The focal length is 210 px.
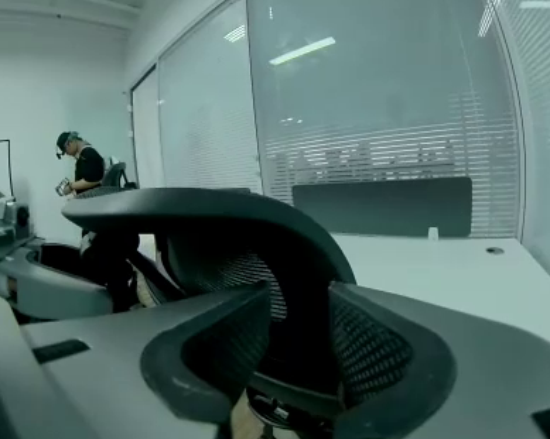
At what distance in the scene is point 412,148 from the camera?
0.72 metres

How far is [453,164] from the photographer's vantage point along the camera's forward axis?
64.4cm

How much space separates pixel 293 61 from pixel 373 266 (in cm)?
103.3

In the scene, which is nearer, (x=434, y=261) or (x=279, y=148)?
(x=434, y=261)

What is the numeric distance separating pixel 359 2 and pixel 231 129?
40.62 inches

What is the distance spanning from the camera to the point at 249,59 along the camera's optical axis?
41.61 inches

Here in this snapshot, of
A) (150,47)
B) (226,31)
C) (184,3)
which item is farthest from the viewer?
(150,47)

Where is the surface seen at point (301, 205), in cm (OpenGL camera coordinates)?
(13.7, 7.1, -109.0)

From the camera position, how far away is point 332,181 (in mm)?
970

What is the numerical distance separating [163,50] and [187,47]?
45.4 centimetres

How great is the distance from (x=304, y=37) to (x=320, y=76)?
25.4 cm

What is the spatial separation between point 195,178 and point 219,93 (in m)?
0.69

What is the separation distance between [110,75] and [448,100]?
11.904 feet

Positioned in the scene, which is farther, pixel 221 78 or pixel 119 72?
pixel 119 72

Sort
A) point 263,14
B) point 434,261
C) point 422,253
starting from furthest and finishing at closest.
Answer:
point 263,14, point 422,253, point 434,261

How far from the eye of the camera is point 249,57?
1053 mm

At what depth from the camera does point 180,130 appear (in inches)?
64.98

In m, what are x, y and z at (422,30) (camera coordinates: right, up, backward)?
(0.592, 0.743, -0.528)

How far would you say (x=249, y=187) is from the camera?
1.31 meters

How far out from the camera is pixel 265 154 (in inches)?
46.19

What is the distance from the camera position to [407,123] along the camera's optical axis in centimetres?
70.0

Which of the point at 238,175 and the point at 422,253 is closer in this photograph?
the point at 422,253

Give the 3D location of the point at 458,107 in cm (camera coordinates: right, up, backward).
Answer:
(69.7, 39.5, -56.4)
